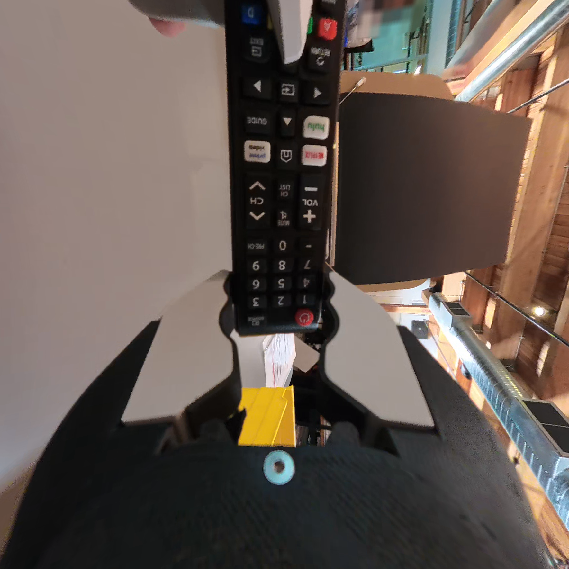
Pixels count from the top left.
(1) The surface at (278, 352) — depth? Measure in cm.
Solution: Its depth is about 69.1 centimetres.
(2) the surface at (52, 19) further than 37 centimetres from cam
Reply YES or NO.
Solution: NO
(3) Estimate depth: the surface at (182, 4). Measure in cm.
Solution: Somewhere near 10.6 centimetres.
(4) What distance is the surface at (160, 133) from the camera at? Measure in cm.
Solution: 25.7 centimetres from the camera.
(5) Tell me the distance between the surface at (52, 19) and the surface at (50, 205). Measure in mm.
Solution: It's about 117 millimetres.
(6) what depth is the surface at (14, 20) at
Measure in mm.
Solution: 146 millimetres, roughly.
